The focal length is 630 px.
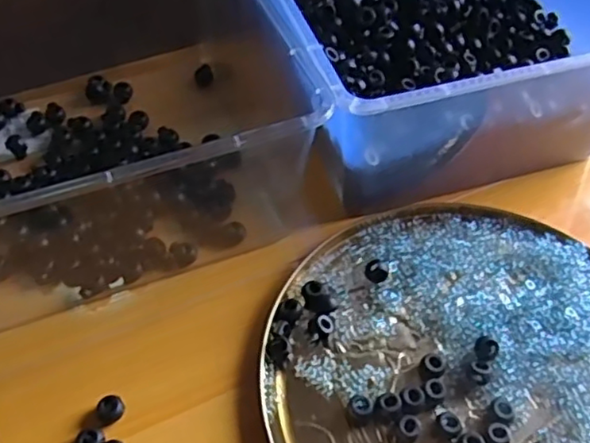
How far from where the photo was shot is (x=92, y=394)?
42.8cm

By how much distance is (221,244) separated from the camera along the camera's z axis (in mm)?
501

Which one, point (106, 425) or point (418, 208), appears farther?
point (418, 208)

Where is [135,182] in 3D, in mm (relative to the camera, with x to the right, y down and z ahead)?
(-132, -31, 523)

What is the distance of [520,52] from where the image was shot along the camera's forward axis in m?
0.59

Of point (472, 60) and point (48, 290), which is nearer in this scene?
point (48, 290)

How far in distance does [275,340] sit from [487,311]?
15.8 centimetres

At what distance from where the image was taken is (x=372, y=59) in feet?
1.79

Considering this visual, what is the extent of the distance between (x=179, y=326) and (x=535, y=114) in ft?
1.04

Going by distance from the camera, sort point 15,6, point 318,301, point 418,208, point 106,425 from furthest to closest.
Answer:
point 15,6 → point 418,208 → point 318,301 → point 106,425

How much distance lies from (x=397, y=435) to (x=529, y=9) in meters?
0.43

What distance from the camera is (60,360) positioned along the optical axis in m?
0.44

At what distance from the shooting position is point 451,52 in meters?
0.57

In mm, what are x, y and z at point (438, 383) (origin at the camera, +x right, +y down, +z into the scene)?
(98, 111, 422)

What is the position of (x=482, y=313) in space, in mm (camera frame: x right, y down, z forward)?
(138, 68, 458)

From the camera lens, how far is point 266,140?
22.45 inches

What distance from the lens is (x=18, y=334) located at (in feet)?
1.48

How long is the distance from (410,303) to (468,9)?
0.993 ft

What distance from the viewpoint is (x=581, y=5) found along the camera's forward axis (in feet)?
1.89

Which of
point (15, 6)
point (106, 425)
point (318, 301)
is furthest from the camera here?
point (15, 6)

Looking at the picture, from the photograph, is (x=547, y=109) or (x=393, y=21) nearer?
(x=547, y=109)

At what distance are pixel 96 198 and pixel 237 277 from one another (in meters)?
0.13

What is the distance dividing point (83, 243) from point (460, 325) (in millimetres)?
294
